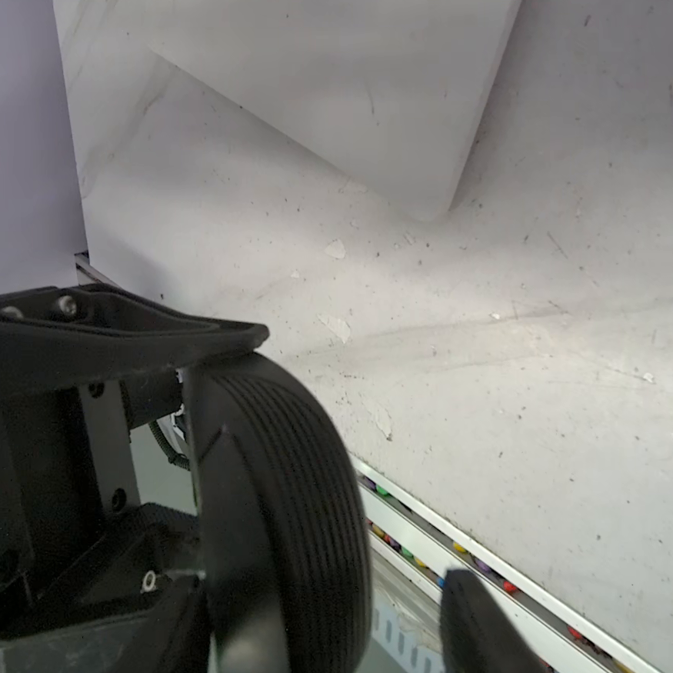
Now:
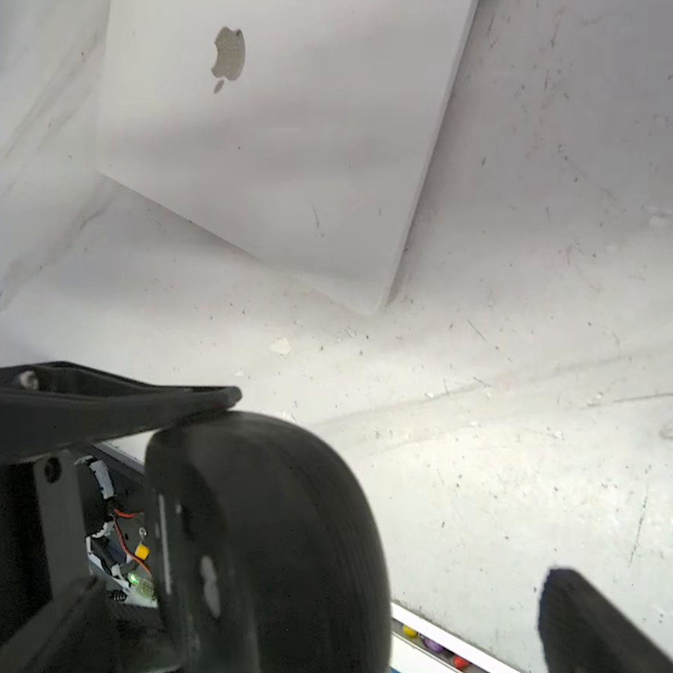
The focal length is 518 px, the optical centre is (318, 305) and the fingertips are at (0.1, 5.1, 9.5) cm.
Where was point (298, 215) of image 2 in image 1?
[351, 100]
